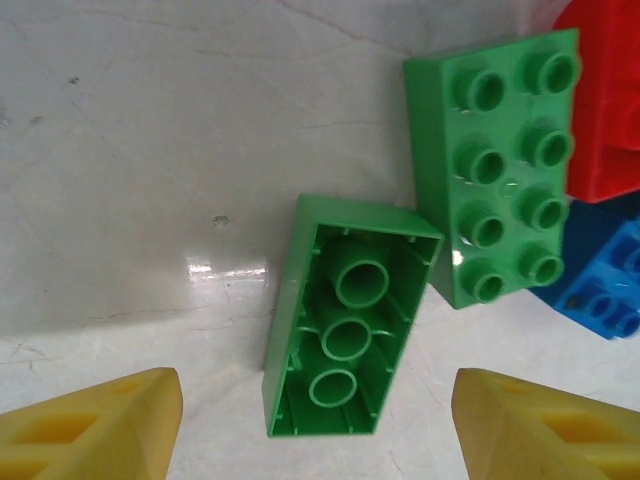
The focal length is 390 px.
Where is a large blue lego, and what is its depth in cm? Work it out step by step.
Pixel: (596, 292)
Opposite edges: (579, 322), (626, 220)
Size in the image = √((626 − 579)² + (322 − 220)²) = 112 px
Physical size ≈ 3.2 cm
Distance from the camera = focal length × physical size / size in the image = 390 × 3.2 / 112 = 11.1 cm
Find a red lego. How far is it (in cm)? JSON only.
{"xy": [605, 162], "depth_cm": 9.3}
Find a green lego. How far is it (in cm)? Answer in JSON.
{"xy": [492, 140], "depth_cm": 8.7}
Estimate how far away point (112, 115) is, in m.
0.09
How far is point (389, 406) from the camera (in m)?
0.14
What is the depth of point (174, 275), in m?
0.10
